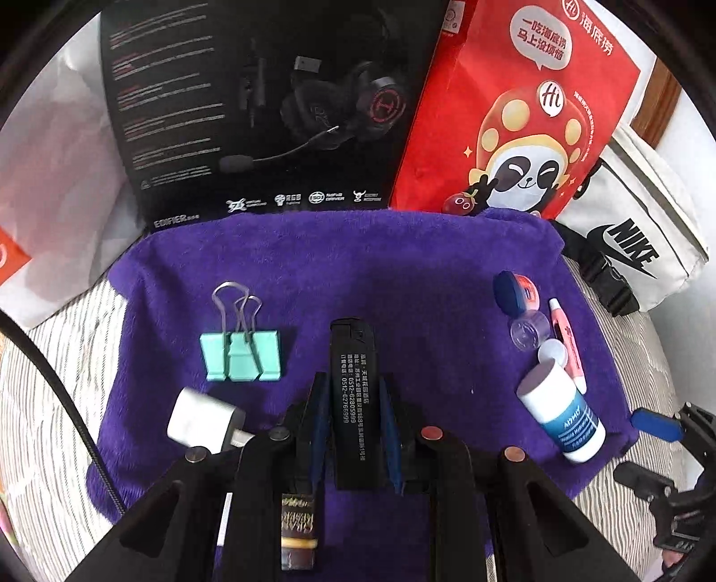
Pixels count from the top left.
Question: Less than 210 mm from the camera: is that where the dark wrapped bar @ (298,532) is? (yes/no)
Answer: Yes.

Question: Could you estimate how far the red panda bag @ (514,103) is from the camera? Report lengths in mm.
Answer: Around 133 mm.

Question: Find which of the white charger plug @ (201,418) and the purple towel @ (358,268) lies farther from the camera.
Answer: The purple towel is more distant.

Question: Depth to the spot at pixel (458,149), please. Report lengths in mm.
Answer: About 169 mm from the camera.

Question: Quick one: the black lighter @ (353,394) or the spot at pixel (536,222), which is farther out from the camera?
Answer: The spot at pixel (536,222), by depth.

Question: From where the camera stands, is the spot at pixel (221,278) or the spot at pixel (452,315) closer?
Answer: The spot at pixel (221,278) is nearer the lens.

